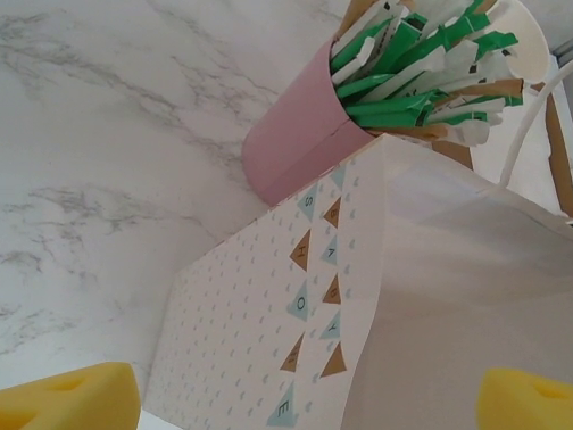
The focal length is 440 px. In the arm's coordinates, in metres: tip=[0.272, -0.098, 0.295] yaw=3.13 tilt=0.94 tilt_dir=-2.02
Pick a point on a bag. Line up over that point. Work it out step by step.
Bag: pixel (330, 342)
Going straight down, the gripper lands at: (120, 387)
Gap right in the image: about 0.029 m
Gap up in the image: about 0.014 m
Image right, in the arm's axes = (cos(yaw), sin(yaw)) = (cos(3.13), sin(3.13)) = (-1.000, 0.012)
Image up, in the arm's axes = (-sin(yaw), cos(yaw)) = (-0.012, -1.000)
Move = gap right * image right + gap up * image up = 0.029 * (-1.000, 0.012) + 0.014 * (-0.012, -1.000) = (-0.029, -0.014) m
New position = tip + move = (0.272, -0.098) + (-0.029, -0.014) = (0.243, -0.112) m
Distance to move = sqrt((-0.029)^2 + (-0.014)^2) = 0.032 m
Lined up already (within 0.02 m)? 0.032 >= 0.02, so no
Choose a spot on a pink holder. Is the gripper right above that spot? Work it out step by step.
Pink holder: pixel (307, 133)
Going straight down, the gripper lands at: (120, 387)
Gap right in the image: about 0.095 m
Gap up in the image: about 0.188 m
Image right, in the arm's axes = (cos(yaw), sin(yaw)) = (cos(3.13), sin(3.13)) = (-1.000, 0.012)
Image up, in the arm's axes = (-sin(yaw), cos(yaw)) = (-0.012, -1.000)
Move = gap right * image right + gap up * image up = 0.095 * (-1.000, 0.012) + 0.188 * (-0.012, -1.000) = (-0.097, -0.187) m
New position = tip + move = (0.272, -0.098) + (-0.097, -0.187) = (0.175, -0.285) m
Distance to move = sqrt((-0.097)^2 + (-0.187)^2) = 0.211 m
Lined up (within 0.02 m)? 0.211 >= 0.02, so no
